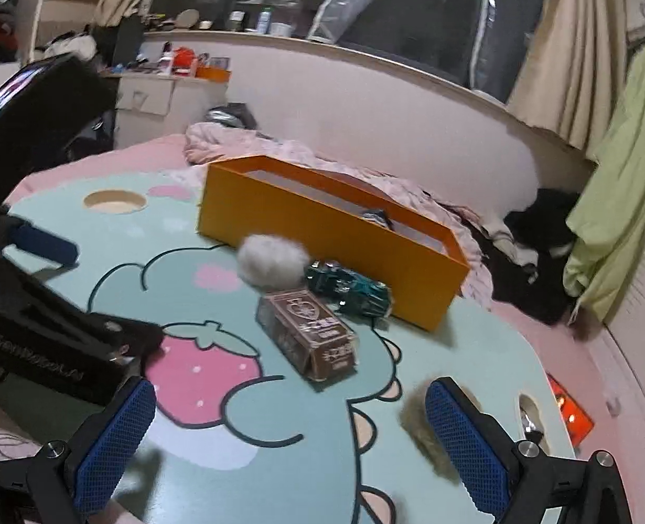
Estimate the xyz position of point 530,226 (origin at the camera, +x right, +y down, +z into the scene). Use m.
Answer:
(0.862, -0.163, 1.134)

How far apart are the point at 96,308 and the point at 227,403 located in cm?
10.9

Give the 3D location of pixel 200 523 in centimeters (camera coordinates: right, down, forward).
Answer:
(-4.8, 10.7, 9.4)

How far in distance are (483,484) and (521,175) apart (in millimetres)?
1494

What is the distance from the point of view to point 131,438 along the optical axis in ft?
0.26

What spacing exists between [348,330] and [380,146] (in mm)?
1326

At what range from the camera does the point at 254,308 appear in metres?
0.24

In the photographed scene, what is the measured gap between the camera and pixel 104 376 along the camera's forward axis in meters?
0.12

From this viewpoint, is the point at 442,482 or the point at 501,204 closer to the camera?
the point at 442,482

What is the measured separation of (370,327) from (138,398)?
0.20 m

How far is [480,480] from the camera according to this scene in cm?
6.7

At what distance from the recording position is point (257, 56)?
4.574ft

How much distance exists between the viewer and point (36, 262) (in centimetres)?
18.5

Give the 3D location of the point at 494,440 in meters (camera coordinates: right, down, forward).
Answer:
(0.049, 0.047, 0.070)

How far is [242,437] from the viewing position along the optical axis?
5.57 inches

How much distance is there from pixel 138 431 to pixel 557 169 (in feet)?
5.27

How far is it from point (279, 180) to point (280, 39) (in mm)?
1402

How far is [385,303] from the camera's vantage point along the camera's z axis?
0.854ft

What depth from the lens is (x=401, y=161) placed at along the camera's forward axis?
138.0 cm

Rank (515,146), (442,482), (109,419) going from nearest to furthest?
(109,419), (442,482), (515,146)

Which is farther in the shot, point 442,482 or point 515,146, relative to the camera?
point 515,146

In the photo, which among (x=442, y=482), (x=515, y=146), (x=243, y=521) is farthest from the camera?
(x=515, y=146)
